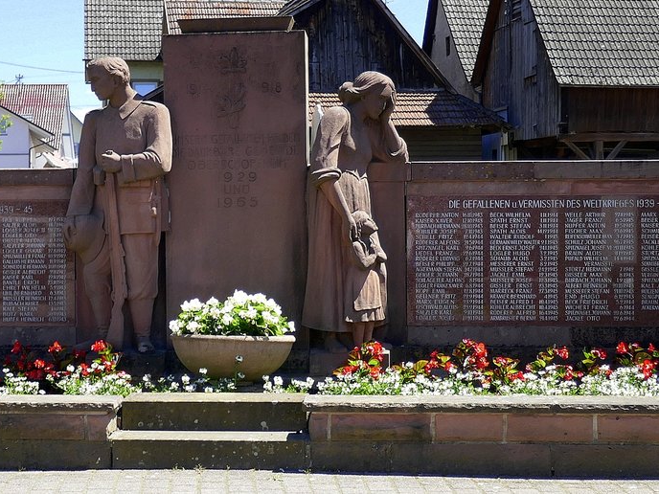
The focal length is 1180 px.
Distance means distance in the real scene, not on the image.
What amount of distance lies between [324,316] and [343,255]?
19.9 inches

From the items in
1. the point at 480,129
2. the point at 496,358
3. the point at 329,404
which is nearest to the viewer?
the point at 329,404

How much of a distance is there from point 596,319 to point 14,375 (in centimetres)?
468

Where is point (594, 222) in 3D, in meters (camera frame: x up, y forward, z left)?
(0.20, 9.75, -2.15)

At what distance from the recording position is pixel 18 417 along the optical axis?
7.43 metres

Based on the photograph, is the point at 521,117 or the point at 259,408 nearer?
the point at 259,408

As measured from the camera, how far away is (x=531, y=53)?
29.3 m

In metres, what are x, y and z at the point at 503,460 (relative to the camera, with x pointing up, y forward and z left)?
(-1.34, 7.48, -1.09)

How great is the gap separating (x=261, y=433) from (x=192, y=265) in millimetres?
2127

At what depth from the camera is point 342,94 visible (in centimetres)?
948

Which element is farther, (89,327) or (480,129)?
(480,129)

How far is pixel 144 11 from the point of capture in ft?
118

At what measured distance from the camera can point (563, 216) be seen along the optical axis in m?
9.74

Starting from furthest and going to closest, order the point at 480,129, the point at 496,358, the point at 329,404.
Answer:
the point at 480,129 → the point at 496,358 → the point at 329,404

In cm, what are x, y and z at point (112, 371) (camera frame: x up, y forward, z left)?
(-91, 851, 158)

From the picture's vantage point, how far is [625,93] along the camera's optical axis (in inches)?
1046

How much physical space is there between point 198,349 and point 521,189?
123 inches

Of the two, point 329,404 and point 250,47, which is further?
point 250,47

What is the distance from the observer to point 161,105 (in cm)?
928

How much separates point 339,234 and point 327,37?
21905mm

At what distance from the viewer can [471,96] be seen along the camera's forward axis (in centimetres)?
3562

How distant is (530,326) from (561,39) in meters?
18.1

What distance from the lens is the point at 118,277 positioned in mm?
9273
